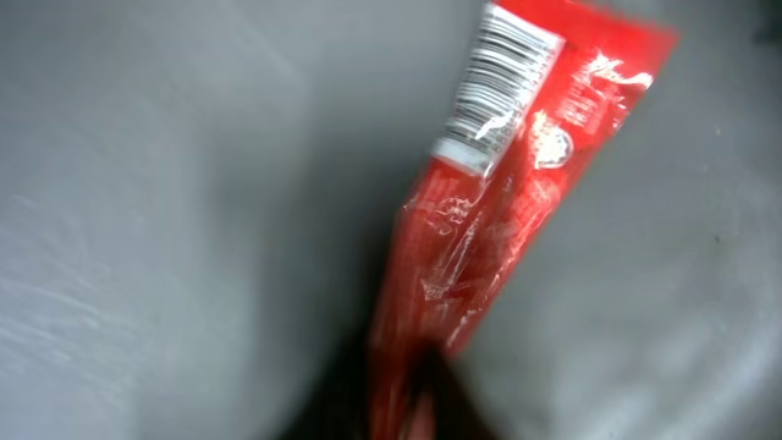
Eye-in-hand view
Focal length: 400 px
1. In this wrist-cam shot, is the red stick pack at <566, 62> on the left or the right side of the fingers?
right
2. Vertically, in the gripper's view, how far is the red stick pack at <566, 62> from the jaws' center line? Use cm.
up by 6.5 cm
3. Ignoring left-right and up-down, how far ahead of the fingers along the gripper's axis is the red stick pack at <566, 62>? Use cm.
around 2.8 cm
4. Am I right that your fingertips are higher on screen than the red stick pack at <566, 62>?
no
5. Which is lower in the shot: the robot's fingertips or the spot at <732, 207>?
the robot's fingertips
